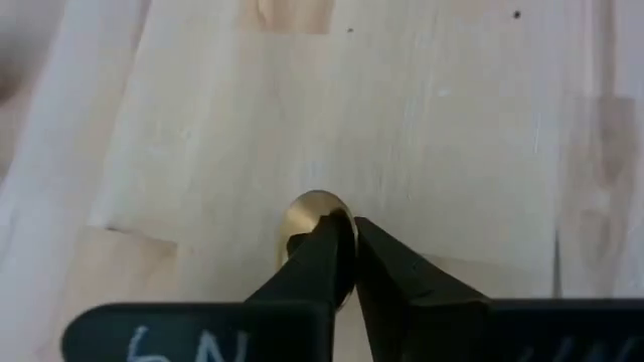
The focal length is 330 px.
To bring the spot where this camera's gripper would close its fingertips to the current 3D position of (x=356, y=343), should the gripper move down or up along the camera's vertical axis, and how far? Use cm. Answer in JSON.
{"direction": "down", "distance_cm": 3.1}

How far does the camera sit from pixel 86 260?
0.113 m

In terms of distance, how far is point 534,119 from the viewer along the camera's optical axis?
0.330 feet

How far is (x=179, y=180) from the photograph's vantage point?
0.112 m

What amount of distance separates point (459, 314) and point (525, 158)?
0.074 m

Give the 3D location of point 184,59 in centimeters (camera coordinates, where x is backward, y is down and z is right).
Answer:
(-11.9, -4.3, -4.9)

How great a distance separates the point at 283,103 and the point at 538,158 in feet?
0.270

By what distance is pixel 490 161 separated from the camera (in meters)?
0.100

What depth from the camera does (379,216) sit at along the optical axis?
0.102 metres

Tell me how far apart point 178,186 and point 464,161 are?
0.094 m

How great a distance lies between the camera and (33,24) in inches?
5.11

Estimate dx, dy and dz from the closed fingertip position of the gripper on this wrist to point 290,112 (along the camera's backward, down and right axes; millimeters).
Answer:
(-2, -41, -21)

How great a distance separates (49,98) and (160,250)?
0.075m

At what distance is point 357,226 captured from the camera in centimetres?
10.0

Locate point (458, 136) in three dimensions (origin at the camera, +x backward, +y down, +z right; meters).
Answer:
(-0.103, -0.013, 0.043)

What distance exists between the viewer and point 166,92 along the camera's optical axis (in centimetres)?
11.8

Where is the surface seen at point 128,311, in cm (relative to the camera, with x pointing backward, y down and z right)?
(-3.4, 1.4, -2.0)

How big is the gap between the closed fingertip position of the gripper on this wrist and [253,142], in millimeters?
45

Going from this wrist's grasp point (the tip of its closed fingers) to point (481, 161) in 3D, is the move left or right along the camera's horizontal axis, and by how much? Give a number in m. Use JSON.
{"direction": "right", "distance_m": 0.039}

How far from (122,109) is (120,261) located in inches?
2.15

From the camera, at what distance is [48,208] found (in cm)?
11.7
